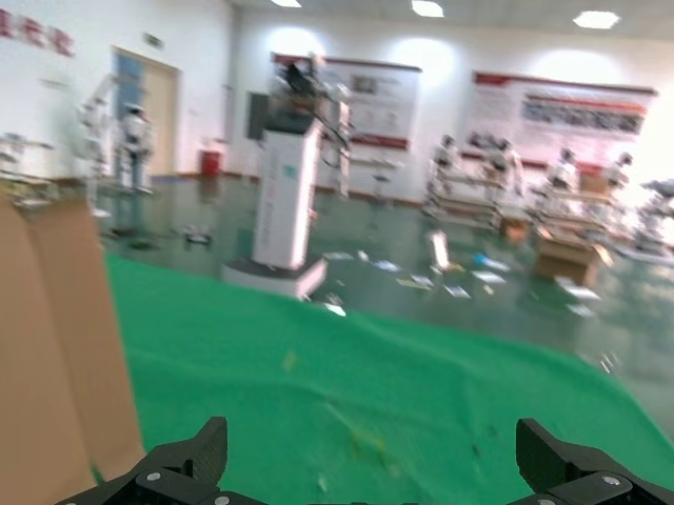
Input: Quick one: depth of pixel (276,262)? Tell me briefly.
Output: Looks like 2.63 metres.
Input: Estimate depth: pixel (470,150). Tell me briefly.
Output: It's about 6.53 metres away.
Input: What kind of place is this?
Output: It is a large indoor room with white walls, a shiny green floor and robotic equipment standing around.
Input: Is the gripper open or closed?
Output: Wide open
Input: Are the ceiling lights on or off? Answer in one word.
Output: On
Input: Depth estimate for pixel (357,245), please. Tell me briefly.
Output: That's 4.61 metres.
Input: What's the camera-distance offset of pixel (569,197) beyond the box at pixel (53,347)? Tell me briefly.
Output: Close to 5.91 metres.
